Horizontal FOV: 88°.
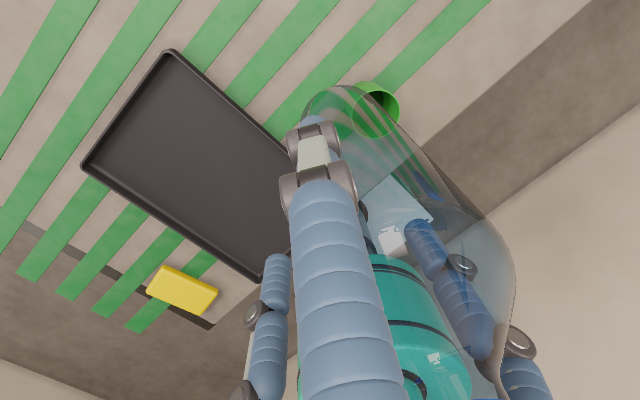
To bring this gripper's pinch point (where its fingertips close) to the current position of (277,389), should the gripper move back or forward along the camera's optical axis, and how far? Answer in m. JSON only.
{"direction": "back", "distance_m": 0.047}

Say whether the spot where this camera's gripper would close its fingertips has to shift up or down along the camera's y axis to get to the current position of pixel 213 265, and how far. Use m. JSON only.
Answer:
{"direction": "down", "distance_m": 0.136}

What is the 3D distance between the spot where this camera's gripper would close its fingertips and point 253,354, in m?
0.074

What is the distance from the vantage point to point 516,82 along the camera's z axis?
1.371 meters

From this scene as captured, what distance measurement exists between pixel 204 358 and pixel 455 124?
6.410 feet

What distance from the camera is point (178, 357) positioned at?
2.044 metres

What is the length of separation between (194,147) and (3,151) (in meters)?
0.336

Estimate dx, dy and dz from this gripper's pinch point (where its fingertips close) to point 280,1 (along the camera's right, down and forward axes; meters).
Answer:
(-0.071, -0.320, 0.339)

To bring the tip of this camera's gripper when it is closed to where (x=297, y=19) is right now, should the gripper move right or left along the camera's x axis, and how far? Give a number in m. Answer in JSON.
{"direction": "left", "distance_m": 0.046}

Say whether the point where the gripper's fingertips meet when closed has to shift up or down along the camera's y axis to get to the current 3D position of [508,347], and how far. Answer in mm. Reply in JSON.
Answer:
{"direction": "down", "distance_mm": 39}

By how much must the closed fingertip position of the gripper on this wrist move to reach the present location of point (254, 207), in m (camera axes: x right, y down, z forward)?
(-0.144, 0.003, 0.505)

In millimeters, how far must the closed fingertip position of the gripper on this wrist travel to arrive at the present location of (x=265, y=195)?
508

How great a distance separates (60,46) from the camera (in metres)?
0.522

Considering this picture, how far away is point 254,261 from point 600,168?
4.909 ft

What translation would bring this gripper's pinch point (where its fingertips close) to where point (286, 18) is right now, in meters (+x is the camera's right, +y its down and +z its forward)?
(-0.063, -0.298, 0.348)

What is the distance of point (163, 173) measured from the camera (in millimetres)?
632

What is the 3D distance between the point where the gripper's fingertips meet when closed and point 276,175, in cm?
48.7

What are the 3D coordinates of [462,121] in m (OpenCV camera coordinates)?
(0.616, -0.340, 1.436)

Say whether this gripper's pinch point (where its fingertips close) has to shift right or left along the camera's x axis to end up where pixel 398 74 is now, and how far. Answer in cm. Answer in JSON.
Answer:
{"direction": "right", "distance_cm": 12.6}

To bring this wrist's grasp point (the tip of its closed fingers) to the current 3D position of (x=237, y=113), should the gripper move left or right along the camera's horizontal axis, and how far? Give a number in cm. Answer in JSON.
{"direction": "left", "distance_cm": 15.6}
